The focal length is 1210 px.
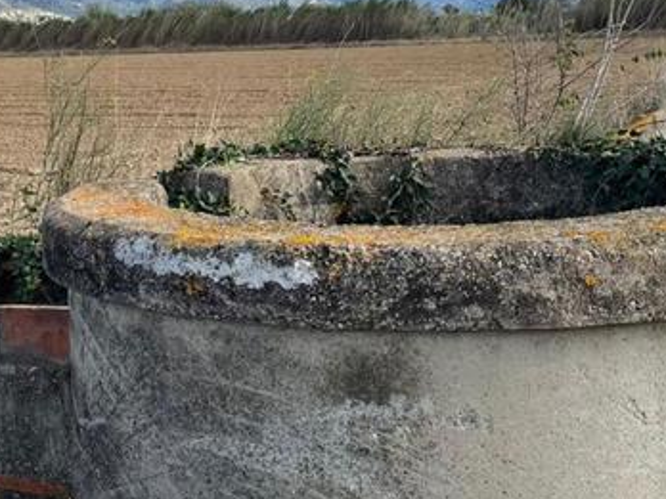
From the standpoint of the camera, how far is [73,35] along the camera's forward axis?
160 feet

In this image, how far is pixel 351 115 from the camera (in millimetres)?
6776

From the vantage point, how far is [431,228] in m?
2.02

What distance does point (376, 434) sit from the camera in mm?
1891

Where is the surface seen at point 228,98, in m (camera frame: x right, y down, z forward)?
(-2.34, -3.38, 26.80)

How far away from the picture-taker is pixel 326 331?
1.89 metres

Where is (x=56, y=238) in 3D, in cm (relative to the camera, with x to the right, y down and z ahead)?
(-51, -2, 222)

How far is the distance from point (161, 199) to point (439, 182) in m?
0.85

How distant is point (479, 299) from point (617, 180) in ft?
4.67

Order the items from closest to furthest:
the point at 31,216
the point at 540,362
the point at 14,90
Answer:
the point at 540,362 < the point at 31,216 < the point at 14,90

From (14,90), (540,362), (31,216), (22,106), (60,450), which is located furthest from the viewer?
(14,90)

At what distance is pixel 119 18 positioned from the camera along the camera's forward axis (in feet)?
186

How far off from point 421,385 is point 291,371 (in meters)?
0.21

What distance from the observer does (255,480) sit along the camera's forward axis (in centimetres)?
198

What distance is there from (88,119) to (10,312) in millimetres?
2562

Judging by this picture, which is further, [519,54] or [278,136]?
[519,54]

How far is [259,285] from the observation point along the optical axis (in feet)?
6.21

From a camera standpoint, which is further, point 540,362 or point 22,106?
point 22,106

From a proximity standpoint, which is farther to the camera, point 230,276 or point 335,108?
point 335,108

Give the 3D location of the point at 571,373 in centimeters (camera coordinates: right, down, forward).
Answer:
(36, 19, 187)

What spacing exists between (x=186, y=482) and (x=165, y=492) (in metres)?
0.06

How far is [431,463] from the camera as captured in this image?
189cm

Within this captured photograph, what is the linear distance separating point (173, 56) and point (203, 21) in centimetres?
675
